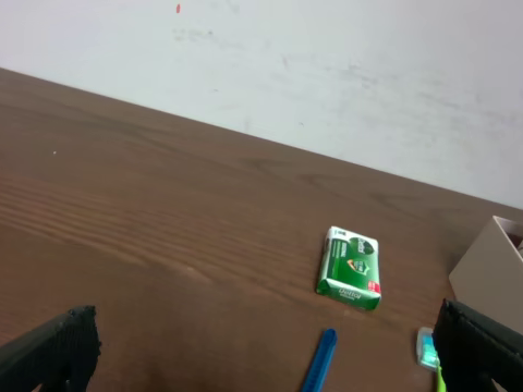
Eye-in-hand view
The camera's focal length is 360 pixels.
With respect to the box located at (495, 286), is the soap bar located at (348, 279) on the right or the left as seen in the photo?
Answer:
left
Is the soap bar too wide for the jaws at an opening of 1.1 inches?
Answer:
yes
